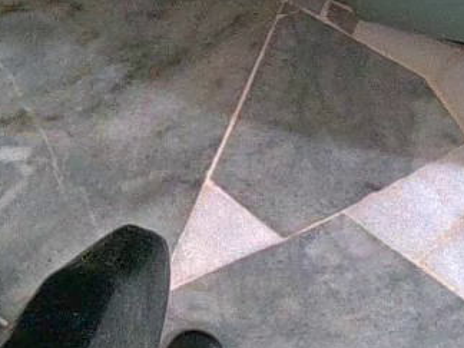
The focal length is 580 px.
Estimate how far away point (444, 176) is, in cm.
65.9
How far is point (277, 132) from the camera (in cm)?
65.4
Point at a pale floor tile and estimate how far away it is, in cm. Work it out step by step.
Pixel: (222, 234)
Endpoints: (198, 198), (227, 263)
Apparent size = √((227 − 198)² + (263 − 198)²) = 71 px
Actual size ≈ 8.0 cm
Distance from the camera = focal length × actual size / apparent size = 580 × 8.0 / 71 = 65.4 cm
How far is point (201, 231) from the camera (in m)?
0.644
